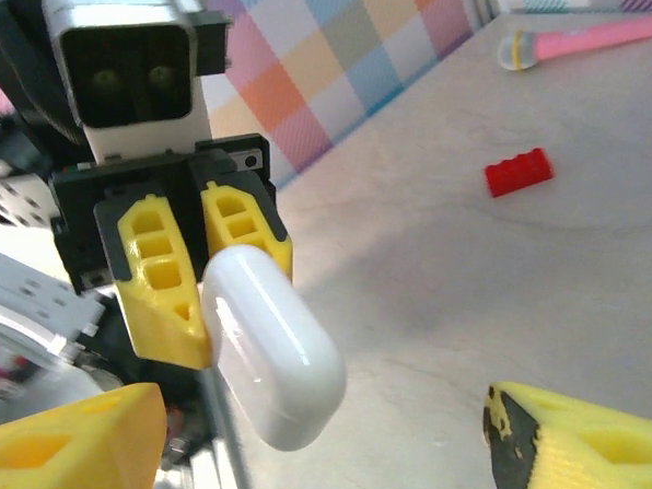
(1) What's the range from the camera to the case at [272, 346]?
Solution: The camera is 0.108 m from the case at [272, 346].
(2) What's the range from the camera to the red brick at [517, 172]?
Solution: The camera is 0.454 m from the red brick at [517, 172].
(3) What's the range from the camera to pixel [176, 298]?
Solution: The camera is 0.137 m from pixel [176, 298].
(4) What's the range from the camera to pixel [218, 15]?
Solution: The camera is 0.159 m from pixel [218, 15].
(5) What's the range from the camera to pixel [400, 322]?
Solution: The camera is 0.428 m from pixel [400, 322].
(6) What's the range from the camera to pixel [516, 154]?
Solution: The camera is 0.501 m from pixel [516, 154].
